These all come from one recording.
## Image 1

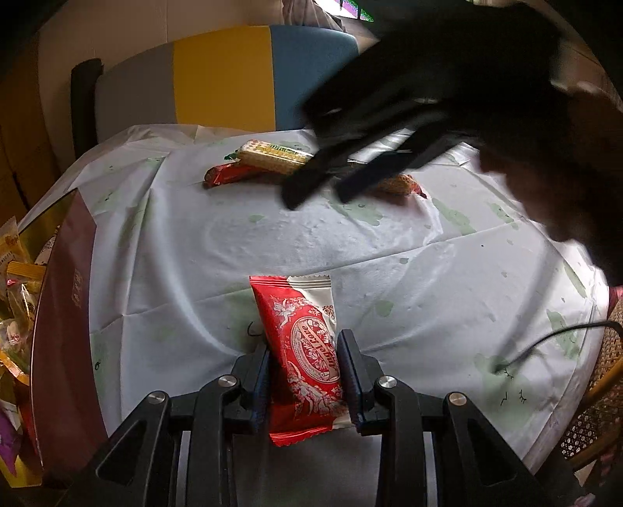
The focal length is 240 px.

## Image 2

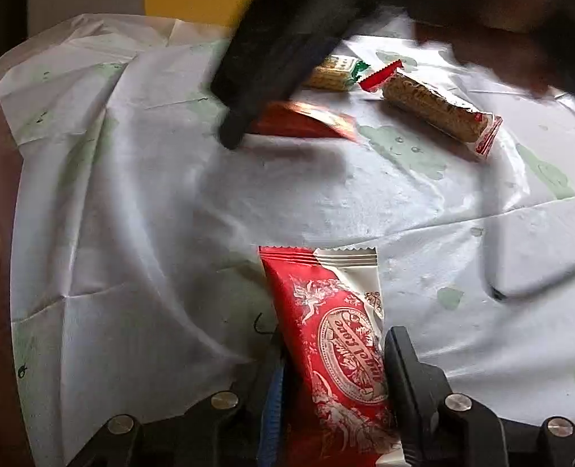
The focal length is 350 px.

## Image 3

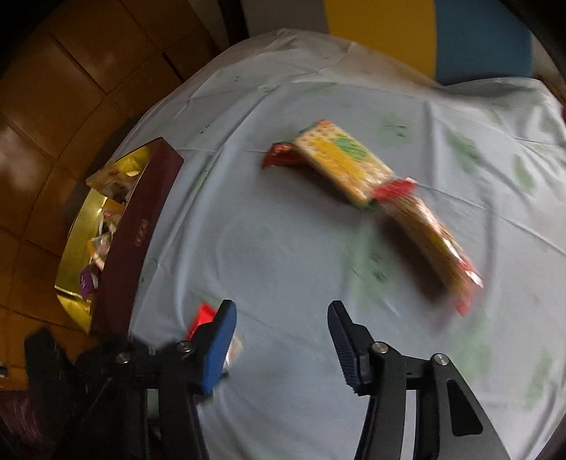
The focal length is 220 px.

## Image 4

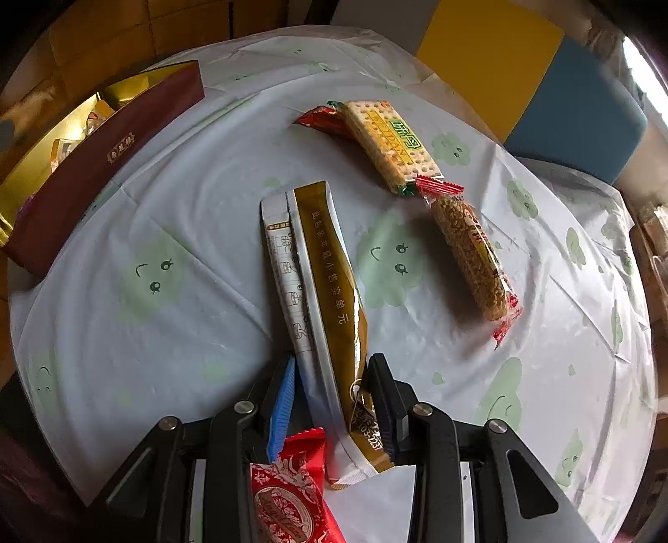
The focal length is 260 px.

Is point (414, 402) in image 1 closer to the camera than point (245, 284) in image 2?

Yes.

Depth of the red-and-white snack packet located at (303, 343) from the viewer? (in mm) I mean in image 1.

103 mm.

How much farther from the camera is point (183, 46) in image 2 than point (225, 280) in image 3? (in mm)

172 mm.

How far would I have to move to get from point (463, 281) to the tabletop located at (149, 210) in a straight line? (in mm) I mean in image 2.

158 mm.

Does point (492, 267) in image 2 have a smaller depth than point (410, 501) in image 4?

No.

